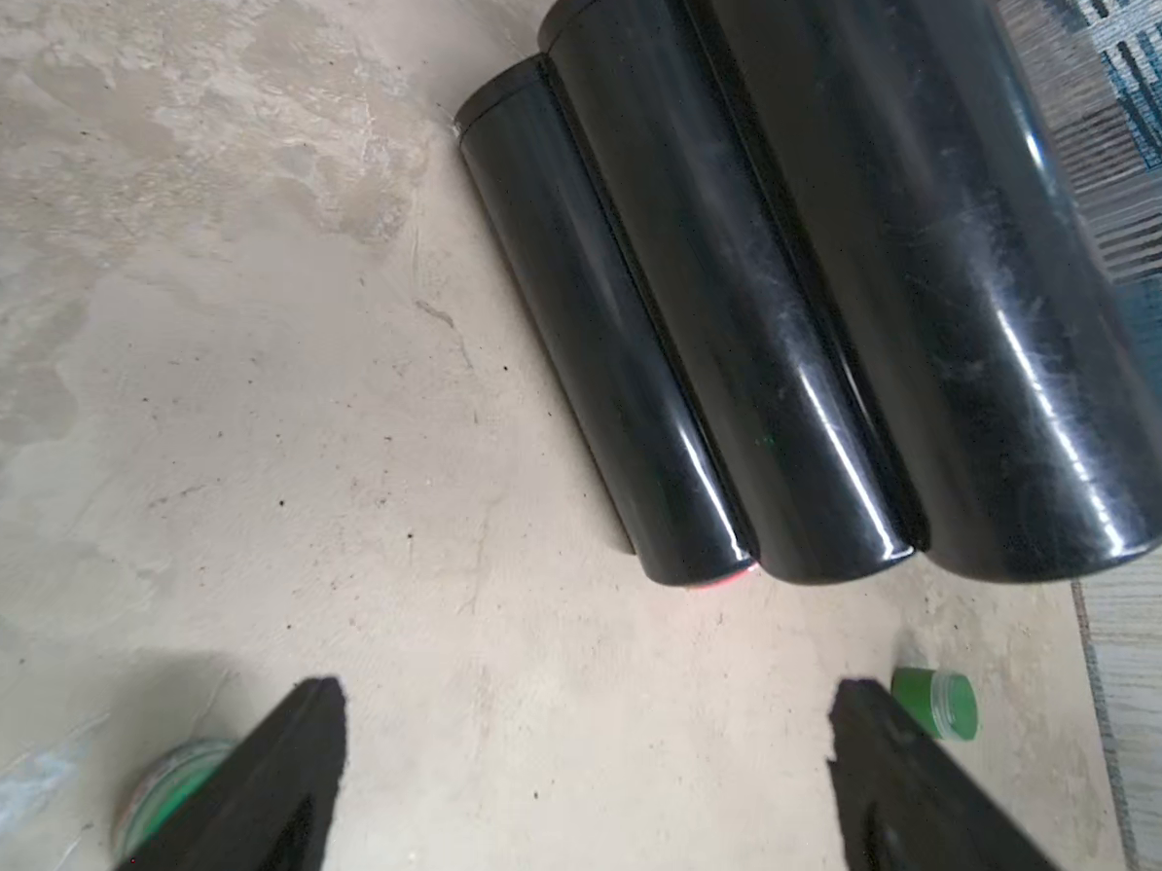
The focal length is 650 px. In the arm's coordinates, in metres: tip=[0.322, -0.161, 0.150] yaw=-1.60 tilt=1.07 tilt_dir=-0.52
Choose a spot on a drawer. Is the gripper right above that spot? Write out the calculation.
Drawer: at (802, 260)
Spot straight below the gripper: (298, 681)
Gap right in the image ≈ 0.086 m
Gap up in the image ≈ 0.106 m
Image right, in the arm's axes = (cos(yaw), sin(yaw)) = (cos(-1.60), sin(-1.60)) = (-0.029, -1.000)
Image up, in the arm's axes = (-sin(yaw), cos(yaw)) = (1.000, -0.029)
Move = gap right × image right + gap up × image up = 0.086 × (-0.029, -1.000) + 0.106 × (1.000, -0.029) = (0.104, -0.089) m
Goal = tip + move = (0.322, -0.161) + (0.104, -0.089) = (0.426, -0.250) m
Distance to move = √(0.104² + (-0.089)²) = 0.137 m
Lined up (within 0.02 m)? 0.137 ≥ 0.02, so no
